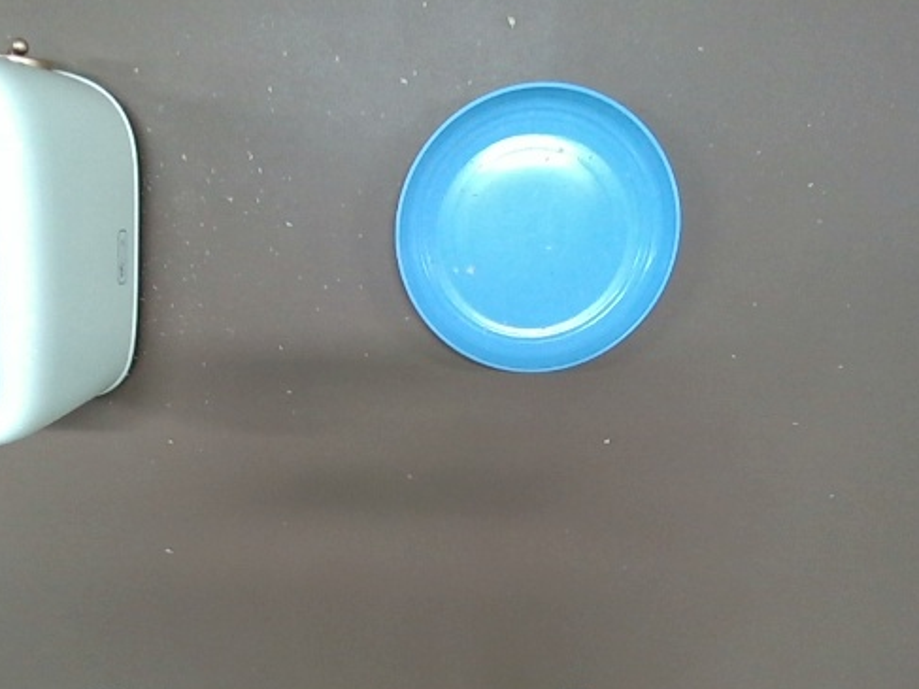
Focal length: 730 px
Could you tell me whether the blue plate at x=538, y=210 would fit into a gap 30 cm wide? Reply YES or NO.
YES
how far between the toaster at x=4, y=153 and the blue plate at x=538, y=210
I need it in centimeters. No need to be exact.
I get 34 cm.
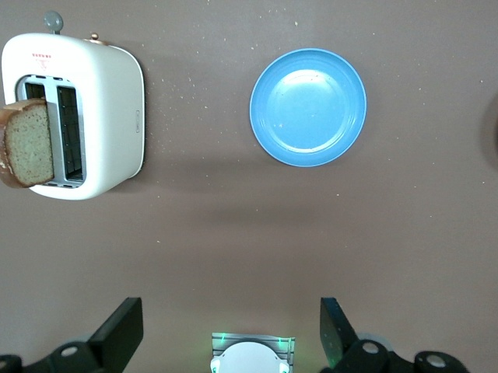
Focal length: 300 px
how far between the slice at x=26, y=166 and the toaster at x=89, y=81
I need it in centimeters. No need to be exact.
I get 13 cm.
